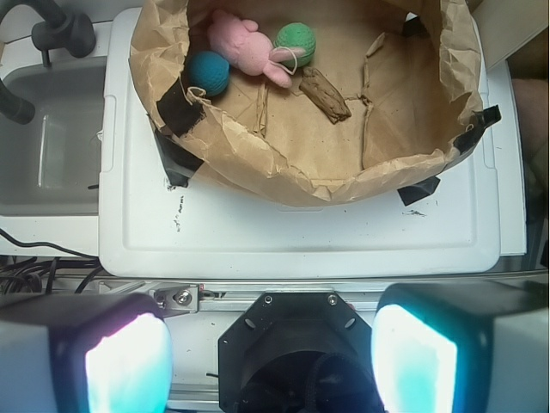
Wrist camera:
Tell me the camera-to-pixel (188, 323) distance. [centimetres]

30.2cm

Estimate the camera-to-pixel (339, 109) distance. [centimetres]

27.5cm

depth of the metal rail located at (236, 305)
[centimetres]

27.6cm

